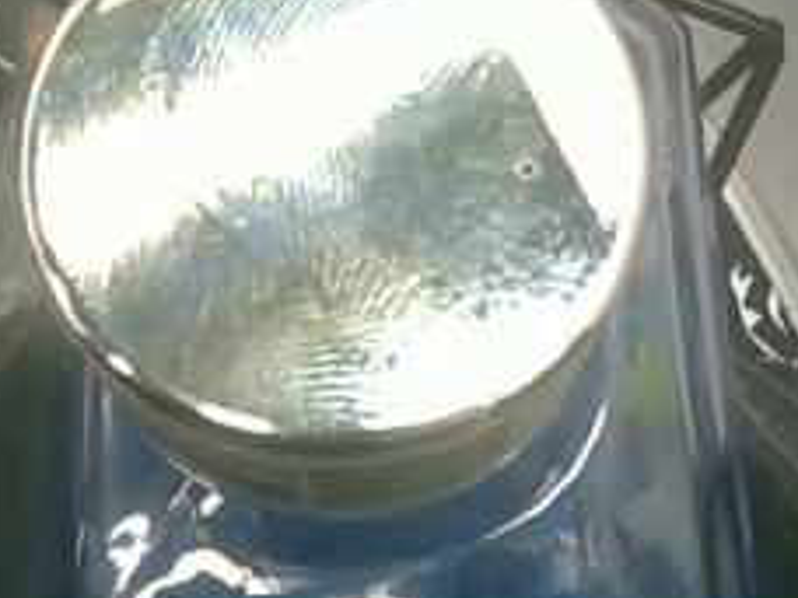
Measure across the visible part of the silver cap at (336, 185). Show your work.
Real size ≈ 4.6 cm
Endpoints: (54, 44), (605, 319)
Size in pixels = √((605 - 54)² + (319 - 44)²) = 616 px
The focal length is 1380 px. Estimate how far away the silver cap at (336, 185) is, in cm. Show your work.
Depth = focal length × real size / size in pixels = 1380 × 4.6 / 616 = 10.3 cm
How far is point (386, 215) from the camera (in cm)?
9.9
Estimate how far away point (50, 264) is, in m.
0.097
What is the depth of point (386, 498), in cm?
10.7
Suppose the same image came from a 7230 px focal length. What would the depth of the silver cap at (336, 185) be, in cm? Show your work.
Depth = focal length × real size / size in pixels = 7230 × 4.6 / 616 = 54.0 cm
